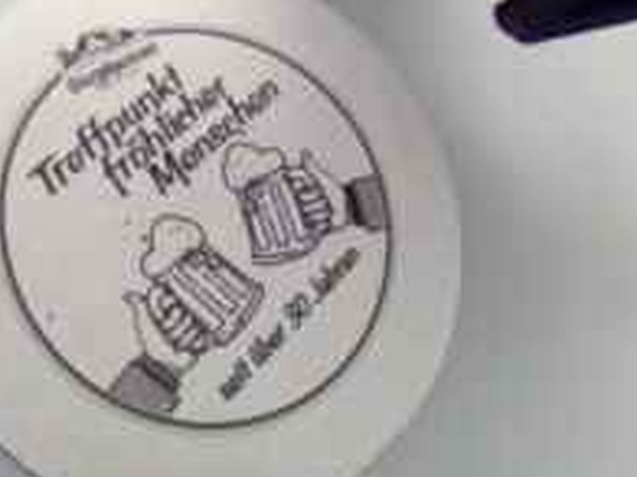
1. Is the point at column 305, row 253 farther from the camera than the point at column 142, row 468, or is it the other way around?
point at column 305, row 253
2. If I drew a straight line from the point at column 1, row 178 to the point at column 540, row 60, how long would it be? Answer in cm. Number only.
13.3
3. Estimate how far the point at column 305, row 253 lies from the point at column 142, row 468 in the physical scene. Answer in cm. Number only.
4.8
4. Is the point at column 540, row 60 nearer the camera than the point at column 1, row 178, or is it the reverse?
point at column 1, row 178
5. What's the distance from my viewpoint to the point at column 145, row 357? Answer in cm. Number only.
11.5
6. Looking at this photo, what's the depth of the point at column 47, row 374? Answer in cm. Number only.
10.7
